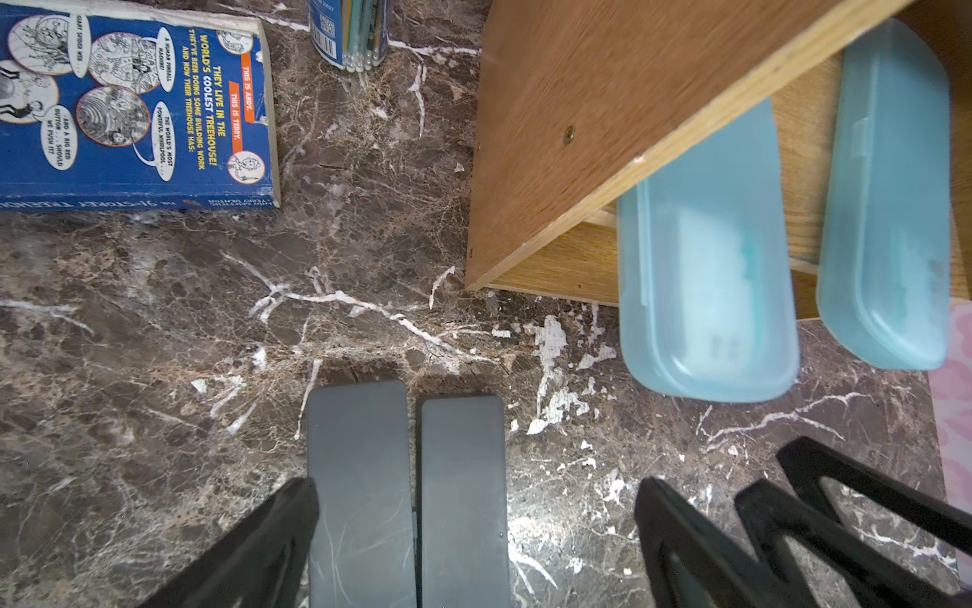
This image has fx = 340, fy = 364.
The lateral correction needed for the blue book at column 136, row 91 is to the left.
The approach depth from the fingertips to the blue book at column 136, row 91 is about 20.0 centimetres.
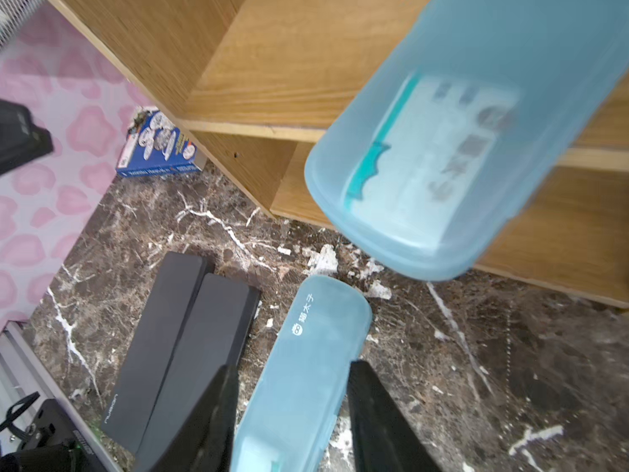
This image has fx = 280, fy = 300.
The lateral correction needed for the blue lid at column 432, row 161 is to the right.
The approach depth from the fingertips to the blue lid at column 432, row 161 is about 3.5 centimetres.
